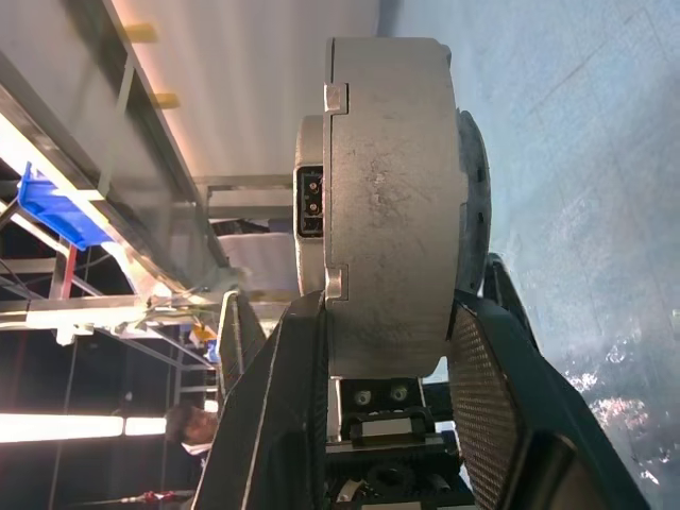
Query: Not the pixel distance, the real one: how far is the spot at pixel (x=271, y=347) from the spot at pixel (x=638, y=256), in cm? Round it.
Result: 16cm
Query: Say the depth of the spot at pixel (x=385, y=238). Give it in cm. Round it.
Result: 8cm
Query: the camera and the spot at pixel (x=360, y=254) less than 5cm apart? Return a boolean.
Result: false
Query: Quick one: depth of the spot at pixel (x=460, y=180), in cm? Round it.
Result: 8cm
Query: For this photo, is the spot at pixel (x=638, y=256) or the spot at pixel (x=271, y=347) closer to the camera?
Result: the spot at pixel (x=271, y=347)
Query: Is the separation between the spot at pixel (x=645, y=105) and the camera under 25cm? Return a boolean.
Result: true
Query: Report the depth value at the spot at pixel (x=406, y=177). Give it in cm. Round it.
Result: 8cm
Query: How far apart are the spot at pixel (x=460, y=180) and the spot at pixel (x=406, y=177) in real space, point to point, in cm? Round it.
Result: 1cm
